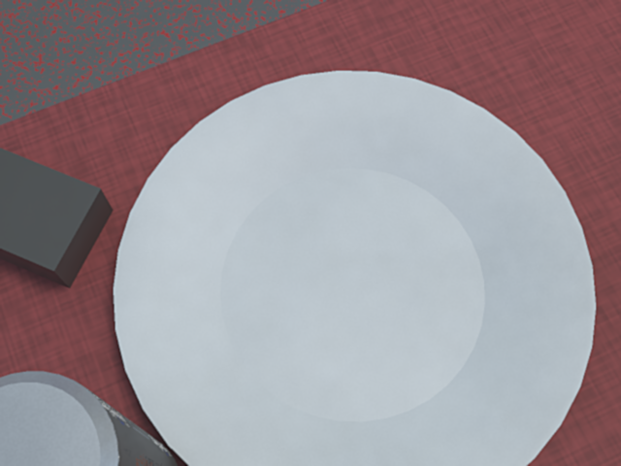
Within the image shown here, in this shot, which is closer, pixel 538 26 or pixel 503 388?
pixel 503 388

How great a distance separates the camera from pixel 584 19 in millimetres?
442

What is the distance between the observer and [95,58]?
150.2 cm

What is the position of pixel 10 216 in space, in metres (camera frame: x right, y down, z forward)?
(-0.134, -0.007, 0.375)

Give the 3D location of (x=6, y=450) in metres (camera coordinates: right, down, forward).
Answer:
(-0.084, 0.060, 0.233)

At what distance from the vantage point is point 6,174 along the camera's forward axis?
0.383m

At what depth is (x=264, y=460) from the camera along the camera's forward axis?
348mm

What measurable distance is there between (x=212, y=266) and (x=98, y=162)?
0.081m

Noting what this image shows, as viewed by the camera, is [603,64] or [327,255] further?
[603,64]

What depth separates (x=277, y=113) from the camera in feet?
1.330

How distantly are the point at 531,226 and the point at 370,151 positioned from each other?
8.4 centimetres

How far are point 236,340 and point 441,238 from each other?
10.6cm

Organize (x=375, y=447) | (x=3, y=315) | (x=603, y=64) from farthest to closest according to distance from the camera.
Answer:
(x=603, y=64) → (x=3, y=315) → (x=375, y=447)

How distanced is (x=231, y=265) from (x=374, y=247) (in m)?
0.067

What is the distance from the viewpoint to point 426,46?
43.6 cm

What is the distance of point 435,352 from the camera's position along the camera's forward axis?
14.73 inches

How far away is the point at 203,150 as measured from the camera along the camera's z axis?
1.302ft
